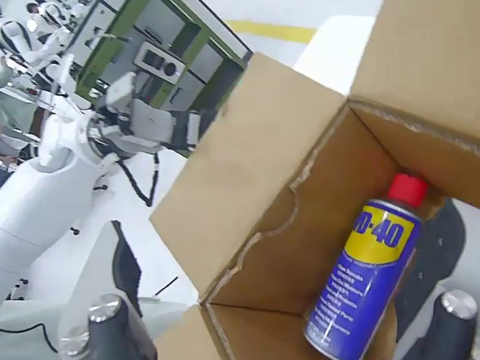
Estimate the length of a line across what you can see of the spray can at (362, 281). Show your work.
Physical size: about 19.0 cm
Edges: (327, 356), (412, 176)
Size in pixels = sqrt((412 - 327)^2 + (356 - 176)^2) = 199 px
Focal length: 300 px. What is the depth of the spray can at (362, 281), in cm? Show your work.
Depth = focal length * physical size / size in pixels = 300 * 19.0 / 199 = 28.6 cm
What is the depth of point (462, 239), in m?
0.081
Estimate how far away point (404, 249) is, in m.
0.275
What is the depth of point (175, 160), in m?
2.215
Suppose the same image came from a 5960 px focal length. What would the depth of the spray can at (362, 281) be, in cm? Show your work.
Depth = focal length * physical size / size in pixels = 5960 * 19.0 / 199 = 569.0 cm
